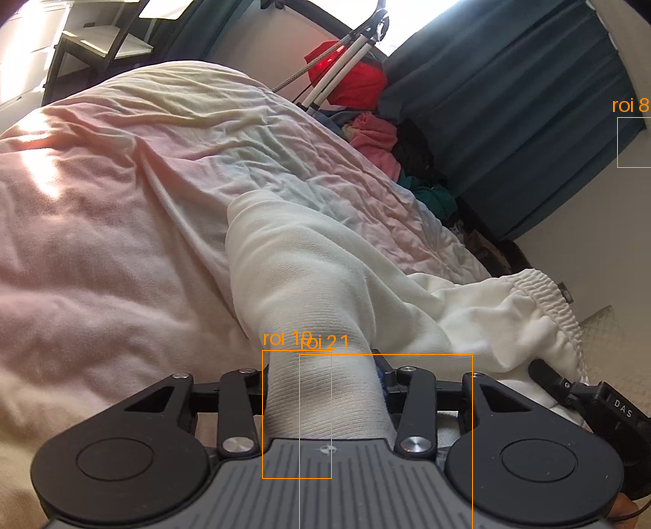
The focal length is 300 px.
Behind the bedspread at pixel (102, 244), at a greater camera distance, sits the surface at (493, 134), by 4.4 feet.
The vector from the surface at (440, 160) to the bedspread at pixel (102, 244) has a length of 6.3 feet.
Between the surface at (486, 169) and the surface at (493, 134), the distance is 0.8 feet.
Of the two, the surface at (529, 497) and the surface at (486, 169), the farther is the surface at (486, 169).
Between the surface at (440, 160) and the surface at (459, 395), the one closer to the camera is the surface at (459, 395).
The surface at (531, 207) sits 6.1 feet from the camera.
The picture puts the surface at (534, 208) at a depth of 6.1 feet.
